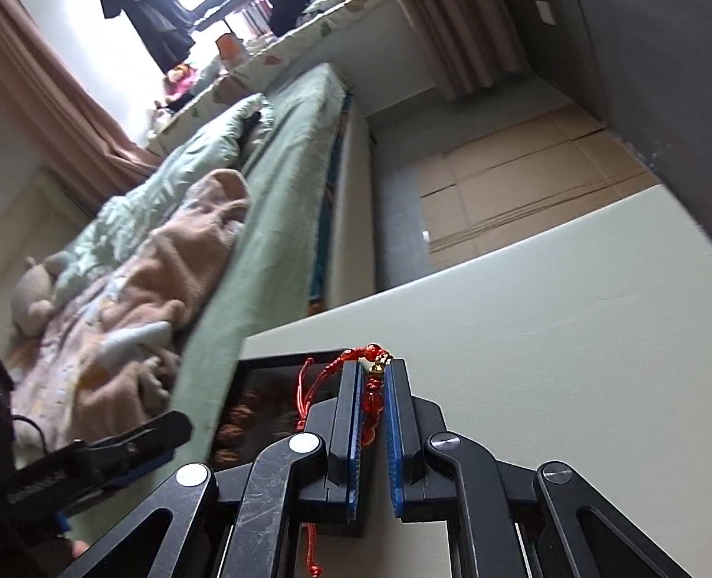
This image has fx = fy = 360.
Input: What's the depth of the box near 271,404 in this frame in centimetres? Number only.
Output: 26
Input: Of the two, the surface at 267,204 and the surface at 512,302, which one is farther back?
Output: surface at 267,204
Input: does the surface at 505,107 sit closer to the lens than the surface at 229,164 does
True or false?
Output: False
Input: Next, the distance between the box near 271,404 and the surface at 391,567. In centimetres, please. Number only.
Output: 15
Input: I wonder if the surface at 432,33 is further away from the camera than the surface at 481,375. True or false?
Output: True
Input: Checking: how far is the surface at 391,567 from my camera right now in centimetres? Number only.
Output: 17
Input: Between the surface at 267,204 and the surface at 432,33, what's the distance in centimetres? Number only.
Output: 113
